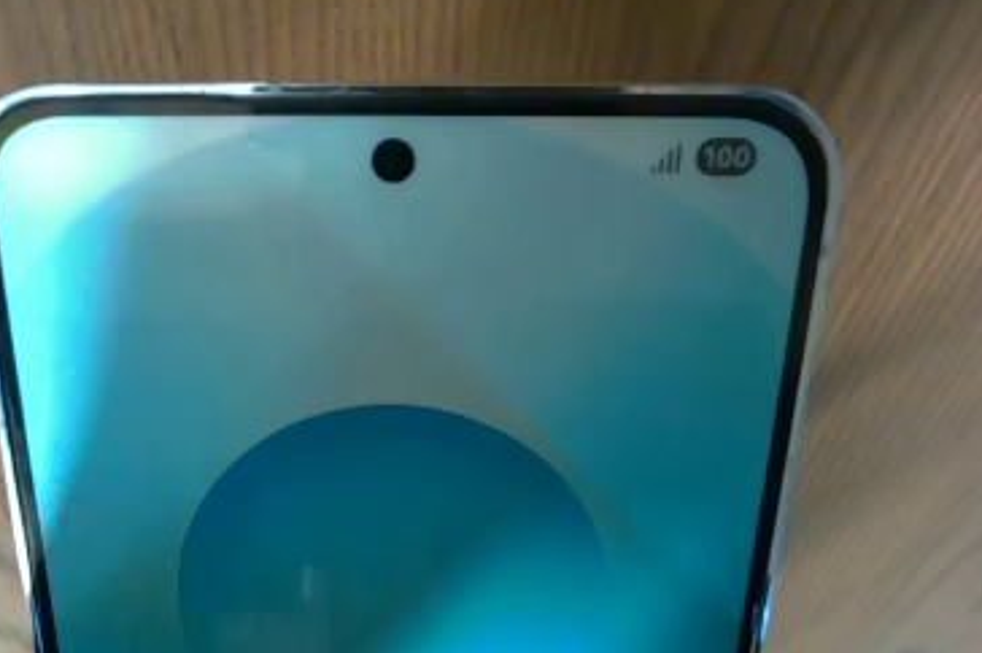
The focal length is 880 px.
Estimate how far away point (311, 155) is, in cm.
7.0
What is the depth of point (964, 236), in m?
0.26
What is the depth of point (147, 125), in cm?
7.1
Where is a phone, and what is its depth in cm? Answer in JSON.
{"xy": [406, 322], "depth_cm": 7.4}
